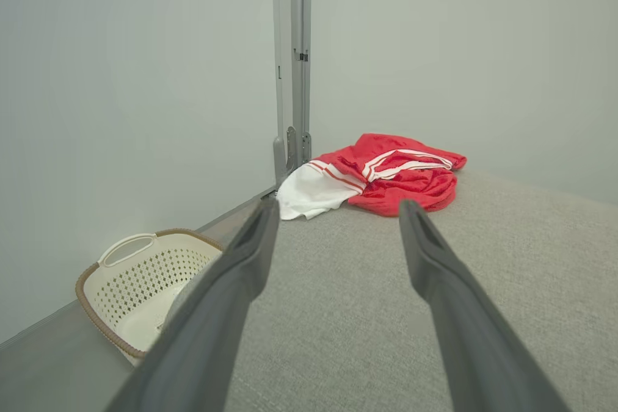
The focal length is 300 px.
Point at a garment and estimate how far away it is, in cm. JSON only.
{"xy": [386, 170], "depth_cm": 44.3}
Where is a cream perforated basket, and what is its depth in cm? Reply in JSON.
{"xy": [127, 288], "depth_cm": 62.8}
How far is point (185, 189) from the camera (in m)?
0.725
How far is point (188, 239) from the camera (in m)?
0.679
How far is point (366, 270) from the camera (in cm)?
30.2
